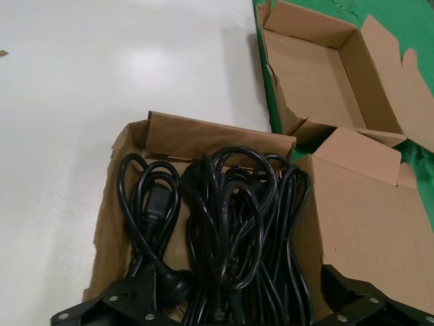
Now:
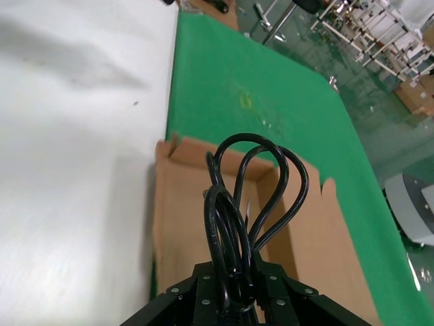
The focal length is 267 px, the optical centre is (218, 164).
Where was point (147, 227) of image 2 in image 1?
[257, 76]
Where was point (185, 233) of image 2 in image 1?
[287, 80]
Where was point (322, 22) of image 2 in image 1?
out of view
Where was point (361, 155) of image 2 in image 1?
out of view
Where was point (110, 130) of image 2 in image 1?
[212, 9]
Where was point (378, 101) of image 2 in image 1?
out of view
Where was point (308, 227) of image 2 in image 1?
[394, 81]
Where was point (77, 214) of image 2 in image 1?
[205, 64]
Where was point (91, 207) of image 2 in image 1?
[213, 60]
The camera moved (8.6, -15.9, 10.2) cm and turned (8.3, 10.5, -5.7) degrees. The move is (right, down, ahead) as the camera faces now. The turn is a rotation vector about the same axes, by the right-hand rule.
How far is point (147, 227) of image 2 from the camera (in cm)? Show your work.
Same point in image 1: (257, 76)
Lens distortion: small
With the camera's turn undone = (257, 76) rotated by (-8.3, -10.5, 5.7) degrees = (214, 120)
Shift in y = 120 - 227 = -107 px
Pixels from centre = 120 - 164 = -44 px
Depth = (focal length · move down - pixels from centre · move ahead) / shift = (267 · (-15.9) - (-44) · 10.2) / (-107) = (-4245.3 - (-448.8)) / (-107) = -3796.5 / (-107) = 35.5 cm
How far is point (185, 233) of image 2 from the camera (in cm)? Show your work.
Same point in image 1: (287, 80)
Lens distortion: small
With the camera's turn undone = (287, 80) rotated by (-8.3, -10.5, 5.7) degrees = (241, 127)
Shift in y = 127 - 233 = -106 px
Pixels from centre = 127 - 164 = -37 px
Depth = (focal length · move down - pixels from centre · move ahead) / shift = (267 · (-15.9) - (-37) · 10.2) / (-106) = (-4245.3 - (-377.4)) / (-106) = -3867.9 / (-106) = 36.5 cm
